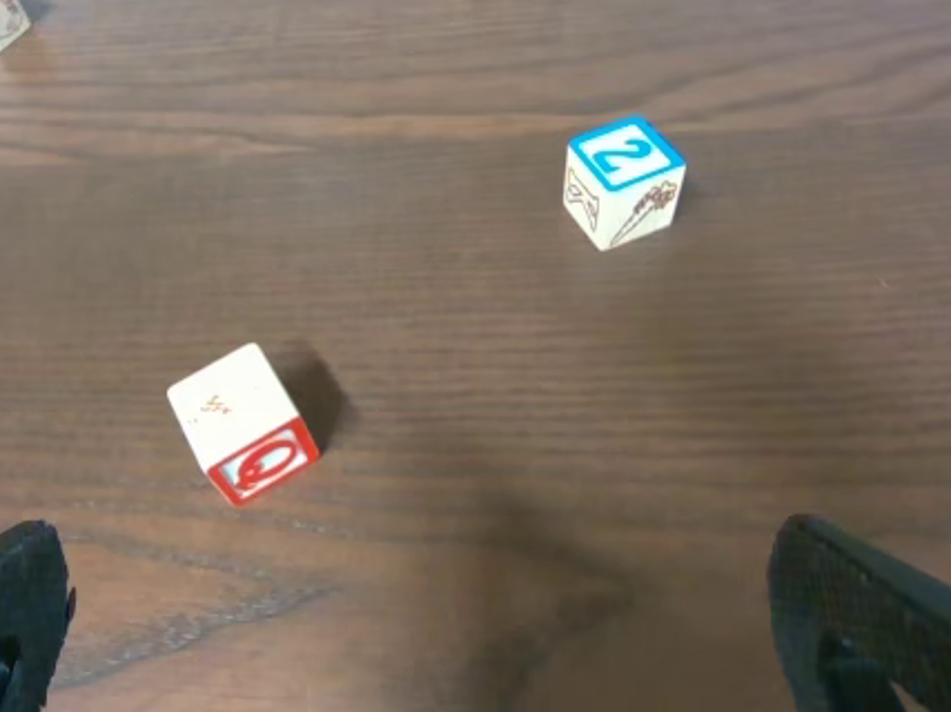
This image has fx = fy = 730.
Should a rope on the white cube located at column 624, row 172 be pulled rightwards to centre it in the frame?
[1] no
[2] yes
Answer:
[1]
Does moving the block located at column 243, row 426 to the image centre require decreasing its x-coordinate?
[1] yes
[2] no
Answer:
[2]
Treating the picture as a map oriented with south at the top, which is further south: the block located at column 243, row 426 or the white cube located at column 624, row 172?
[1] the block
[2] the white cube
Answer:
[2]
